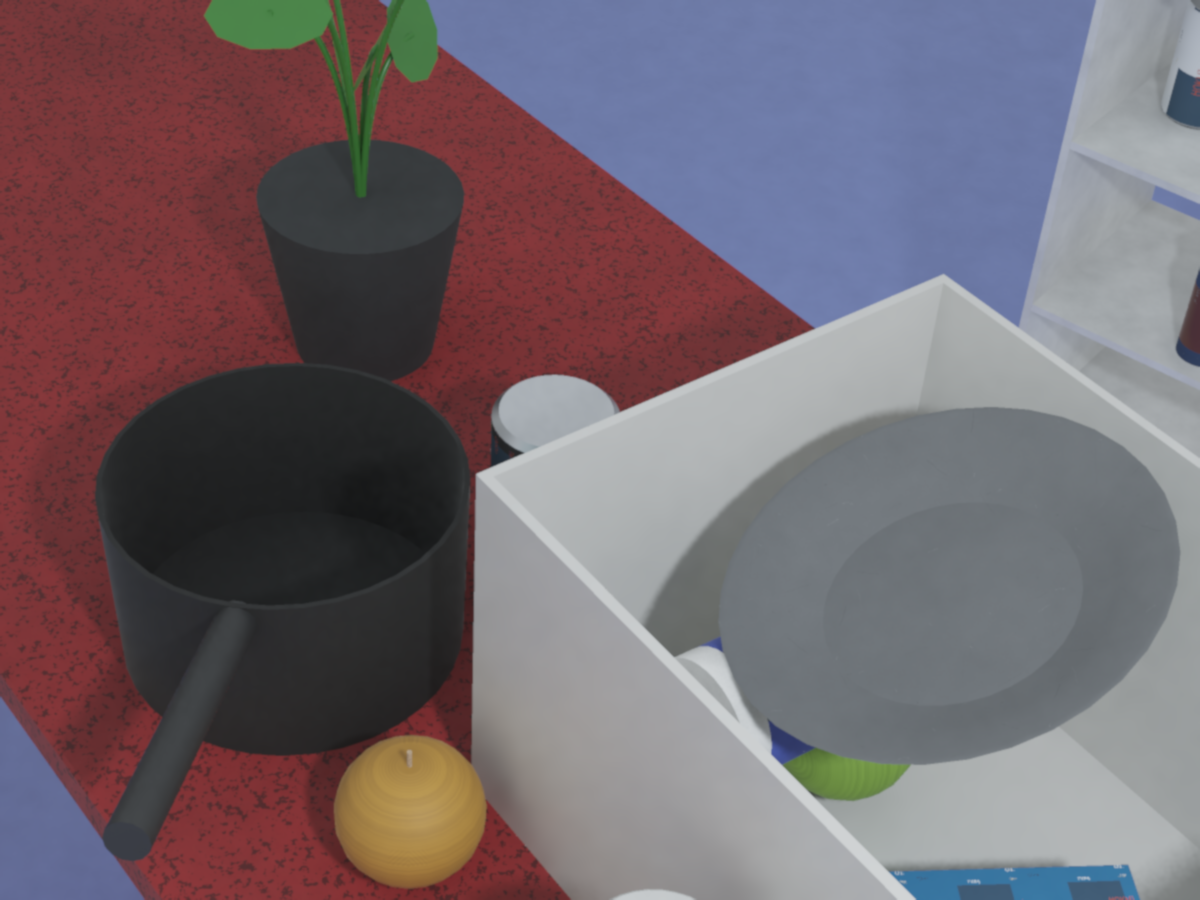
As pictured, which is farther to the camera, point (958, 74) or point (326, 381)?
point (958, 74)

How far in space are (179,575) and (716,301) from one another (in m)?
0.446

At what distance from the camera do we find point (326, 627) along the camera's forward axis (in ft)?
3.335

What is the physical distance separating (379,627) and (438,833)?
0.118m

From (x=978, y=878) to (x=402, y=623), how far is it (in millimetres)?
321

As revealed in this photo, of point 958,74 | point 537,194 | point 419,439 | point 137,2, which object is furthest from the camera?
point 958,74

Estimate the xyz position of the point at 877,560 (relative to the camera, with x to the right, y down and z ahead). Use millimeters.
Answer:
(135, 54, 969)

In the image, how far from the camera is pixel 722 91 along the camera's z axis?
336.6 centimetres

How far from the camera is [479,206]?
148.8cm

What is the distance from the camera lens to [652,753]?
2.891 feet

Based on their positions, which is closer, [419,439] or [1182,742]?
[1182,742]

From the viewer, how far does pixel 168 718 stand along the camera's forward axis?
3.024 ft

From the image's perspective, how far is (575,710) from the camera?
3.054 ft

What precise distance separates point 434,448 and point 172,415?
0.149 m

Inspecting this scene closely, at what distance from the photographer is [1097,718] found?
1088 millimetres

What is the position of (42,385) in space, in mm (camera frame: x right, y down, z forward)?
(-364, -42, 1303)

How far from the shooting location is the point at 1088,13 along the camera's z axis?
3.646 m
